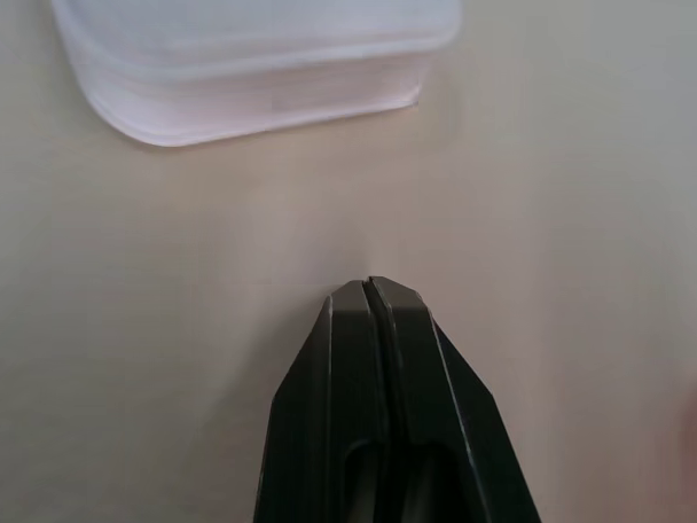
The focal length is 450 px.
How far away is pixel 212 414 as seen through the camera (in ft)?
0.275

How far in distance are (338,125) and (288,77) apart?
0.080 feet

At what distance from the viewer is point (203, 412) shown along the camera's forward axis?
8.4cm

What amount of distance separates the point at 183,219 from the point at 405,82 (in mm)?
62

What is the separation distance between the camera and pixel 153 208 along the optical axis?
3.63 inches

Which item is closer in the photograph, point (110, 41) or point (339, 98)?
point (110, 41)

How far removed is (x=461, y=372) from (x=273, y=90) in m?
0.066

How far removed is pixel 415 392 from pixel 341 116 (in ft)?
0.248

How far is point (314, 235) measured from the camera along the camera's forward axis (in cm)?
10.3

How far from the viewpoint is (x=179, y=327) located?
8.8 cm

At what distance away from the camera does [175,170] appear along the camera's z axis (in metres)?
0.096

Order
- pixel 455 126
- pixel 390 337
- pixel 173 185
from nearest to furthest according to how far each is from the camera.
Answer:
pixel 390 337 → pixel 173 185 → pixel 455 126

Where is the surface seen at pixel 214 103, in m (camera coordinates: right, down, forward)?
(-0.027, -0.032, 0.091)

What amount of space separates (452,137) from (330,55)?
0.158 feet

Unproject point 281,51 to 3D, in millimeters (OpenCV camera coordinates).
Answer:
(-13, -40, 85)

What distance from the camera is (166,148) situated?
3.77 inches

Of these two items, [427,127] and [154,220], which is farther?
[427,127]

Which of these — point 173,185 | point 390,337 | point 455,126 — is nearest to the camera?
point 390,337

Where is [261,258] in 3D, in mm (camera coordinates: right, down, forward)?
(-19, -1, 97)

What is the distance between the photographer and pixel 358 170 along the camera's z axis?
0.367 ft

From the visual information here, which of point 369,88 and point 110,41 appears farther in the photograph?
point 369,88

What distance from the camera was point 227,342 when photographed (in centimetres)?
9.0
